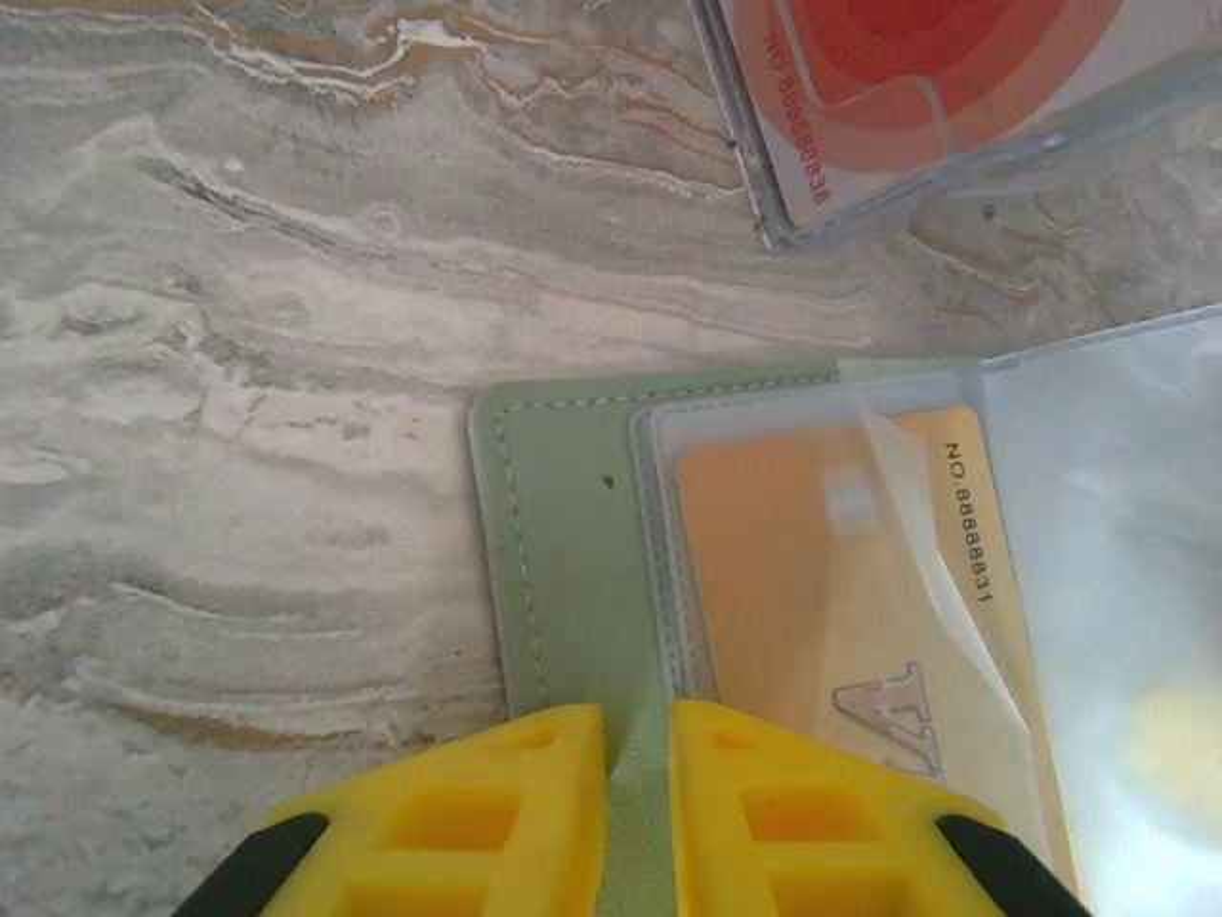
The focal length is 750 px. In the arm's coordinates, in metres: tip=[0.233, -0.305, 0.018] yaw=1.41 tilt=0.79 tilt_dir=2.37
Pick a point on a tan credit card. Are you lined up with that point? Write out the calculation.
Tan credit card: at (833, 648)
Going straight down, the gripper lands at: (620, 738)
Offset right in the image ≈ 0.028 m
Offset up in the image ≈ 0.011 m
Image right, in the arm's axes = (cos(yaw), sin(yaw)) = (cos(1.41), sin(1.41)) = (0.160, 0.987)
Image up, in the arm's axes = (-sin(yaw), cos(yaw)) = (-0.987, 0.160)
Move = offset right × image right + offset up × image up = 0.028 × (0.160, 0.987) + 0.011 × (-0.987, 0.160) = (-0.006, 0.029) m
Goal = tip + move = (0.233, -0.305) + (-0.006, 0.029) = (0.227, -0.276) m
Distance to move = √((-0.006)² + 0.029²) = 0.030 m
Lined up (within 0.02 m)? 0.030 ≥ 0.02, so no
